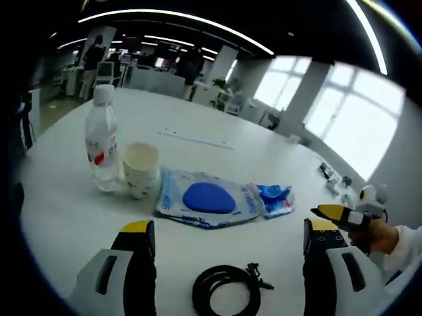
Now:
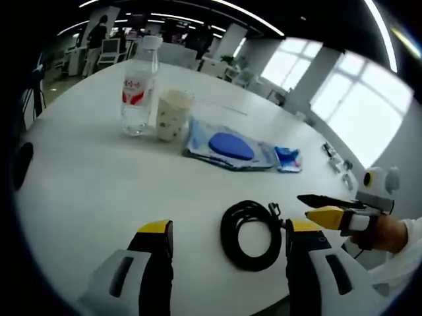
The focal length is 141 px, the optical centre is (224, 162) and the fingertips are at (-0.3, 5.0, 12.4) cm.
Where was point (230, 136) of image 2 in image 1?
[208, 186]
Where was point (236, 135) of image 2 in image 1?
[215, 182]
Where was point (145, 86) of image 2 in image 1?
[104, 146]
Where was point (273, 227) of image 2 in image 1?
[252, 287]
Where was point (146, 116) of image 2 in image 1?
[113, 174]
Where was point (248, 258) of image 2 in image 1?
out of view
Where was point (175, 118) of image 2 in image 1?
[138, 180]
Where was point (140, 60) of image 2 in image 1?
[95, 117]
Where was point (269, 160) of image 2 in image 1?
[253, 209]
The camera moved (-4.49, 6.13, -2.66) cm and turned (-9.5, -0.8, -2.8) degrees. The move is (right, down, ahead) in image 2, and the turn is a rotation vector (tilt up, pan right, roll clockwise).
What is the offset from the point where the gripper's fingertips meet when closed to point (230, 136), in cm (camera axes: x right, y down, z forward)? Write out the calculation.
Same point in image 1: (208, 186)
Lens distortion: small
Without the rotation = (208, 186) rotated by (9.5, 0.8, 2.8) degrees = (210, 162)
Shift in y = 162 - 136 = 26 px
Pixels from centre = 162 - 162 = 0 px
Depth = (focal length × move down - pixels from centre × move ahead) / shift = (141 × 6.13 - 0 × (-2.66)) / 26 = (864.33 - 0) / 26 = 864.33 / 26 = 33.2 cm
Right of the camera = (x - centre x) × depth / focal length = (230 - 224) × 33.2 / 141 = 1.4 cm
Down from the camera = (y - centre y) × depth / focal length = (136 - 162) × 33.2 / 141 = -6.1 cm
Offset = (right, down, depth) - fingertips = (1.4, -6.1, 33.2) - (-0.3, 5.0, 12.4) = (1.7, -11.1, 20.8) cm
Would the fingertips close on that exact spot? no
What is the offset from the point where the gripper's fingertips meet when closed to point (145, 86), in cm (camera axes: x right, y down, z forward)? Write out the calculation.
Same point in image 1: (104, 146)
Lens distortion: too large to triangulate
Estimated depth ≈ 16.4 cm
Right of the camera ≈ -12.0 cm
Down from the camera ≈ -11.4 cm
Offset = (right, down, depth) - fingertips = (-12.0, -11.4, 16.4) - (-0.3, 5.0, 12.4) = (-11.7, -16.4, 4.0) cm
Would the fingertips close on that exact spot? no
